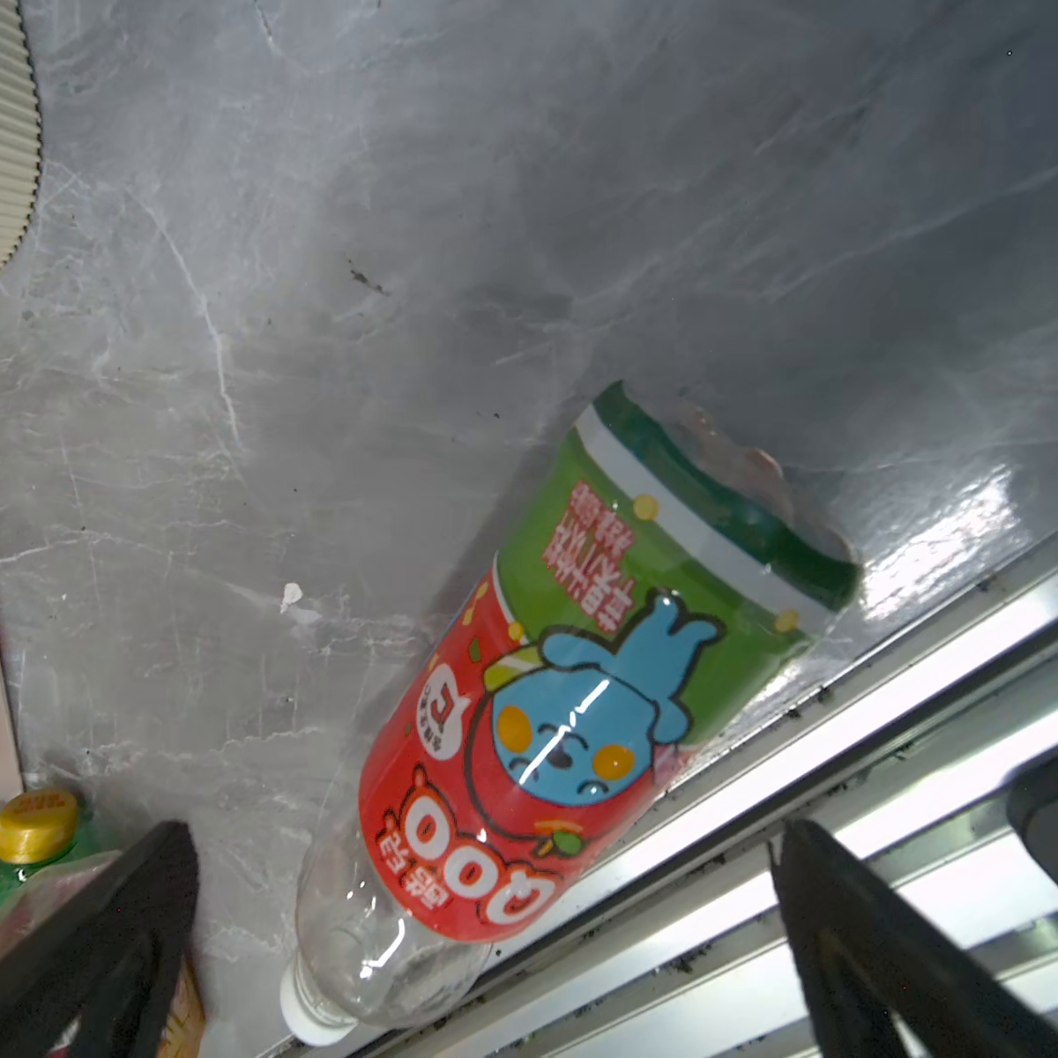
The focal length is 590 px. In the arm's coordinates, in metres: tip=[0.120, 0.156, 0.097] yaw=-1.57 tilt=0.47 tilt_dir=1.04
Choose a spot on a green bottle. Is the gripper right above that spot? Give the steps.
Green bottle: at (42, 835)
Going straight down, the gripper lands at: (530, 754)
Error right in the picture ≈ -0.233 m
Error up in the picture ≈ -0.120 m
Picture right, in the arm's axes = (cos(yaw), sin(yaw)) = (cos(-1.57), sin(-1.57)) = (0.001, -1.000)
Picture up, in the arm's axes = (-sin(yaw), cos(yaw)) = (1.000, 0.001)
Move = error right · picture right + error up · picture up = -0.233 · (0.001, -1.000) + (-0.120) · (1.000, 0.001) = (-0.120, 0.233) m
Goal = tip + move = (0.120, 0.156) + (-0.120, 0.233) = (0.000, 0.389) m
Distance to move = √((-0.120)² + 0.233²) = 0.262 m
Lined up (within 0.02 m)? 0.262 ≥ 0.02, so no
